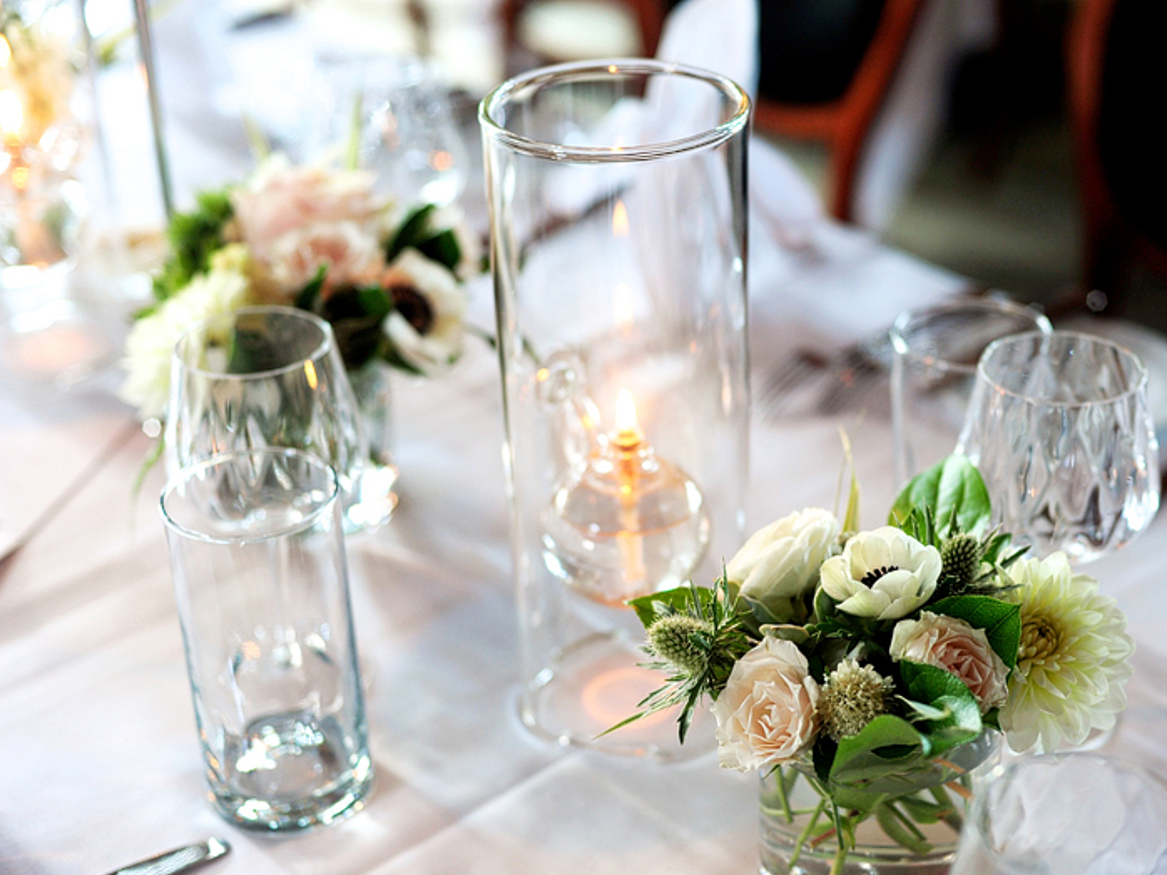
The real-world distance between the glassware at (616,367) and the short glass tumbler at (268,636) is approximately 18.0 centimeters.
The 3D distance between the floral centerpiece at (883,688) and pixel (1065,417) comes to 18.0 centimeters.
In camera coordinates, the short glass tumbler at (268,636) has a depth of 87.6 centimeters.
Seen from the camera, of the stemmed wine glass at (1065,442) and the floral centerpiece at (883,688) the further one is the stemmed wine glass.
From the lens, the small glass vase at (865,852) is about 78.8 centimeters away.
From the stemmed wine glass at (1065,442) to the small glass vase at (865,852) it is 18.6 centimeters.
The Euclidean distance from pixel (30,643) to pixel (1022,467) measures 43.9 centimeters.
